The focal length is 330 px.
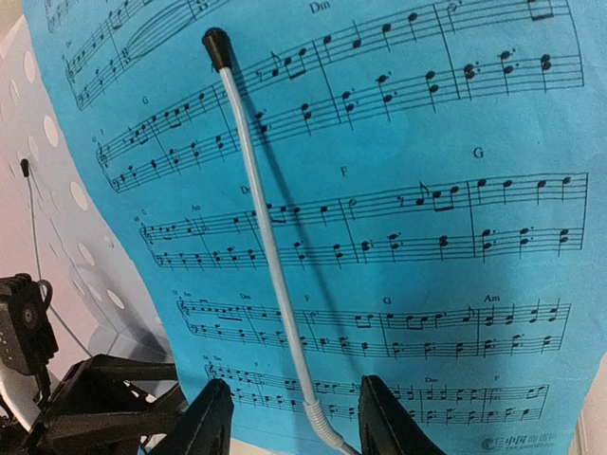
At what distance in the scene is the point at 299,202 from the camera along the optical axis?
3.87 inches

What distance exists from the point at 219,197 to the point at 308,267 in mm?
40

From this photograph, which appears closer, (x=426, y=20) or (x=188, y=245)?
(x=426, y=20)

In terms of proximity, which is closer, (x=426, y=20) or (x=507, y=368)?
(x=426, y=20)

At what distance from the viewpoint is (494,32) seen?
0.055 meters

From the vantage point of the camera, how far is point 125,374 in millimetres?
178

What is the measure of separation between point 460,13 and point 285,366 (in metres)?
0.146

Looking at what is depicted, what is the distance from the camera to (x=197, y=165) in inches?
4.32

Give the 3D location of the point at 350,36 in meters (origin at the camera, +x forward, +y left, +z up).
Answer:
(0.069, -0.013, 0.047)

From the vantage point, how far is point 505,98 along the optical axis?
0.061 meters

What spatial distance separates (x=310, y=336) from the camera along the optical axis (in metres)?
0.123

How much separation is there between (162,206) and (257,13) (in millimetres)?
85

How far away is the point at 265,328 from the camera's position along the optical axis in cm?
13.5

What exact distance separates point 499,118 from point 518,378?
91mm

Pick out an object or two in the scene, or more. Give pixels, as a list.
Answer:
- thin springy wire holder (261, 218)

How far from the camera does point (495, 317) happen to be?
87 mm

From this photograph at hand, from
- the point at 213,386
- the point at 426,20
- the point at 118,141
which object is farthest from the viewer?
the point at 118,141

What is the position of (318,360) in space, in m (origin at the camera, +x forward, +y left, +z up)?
(0.128, -0.009, -0.055)
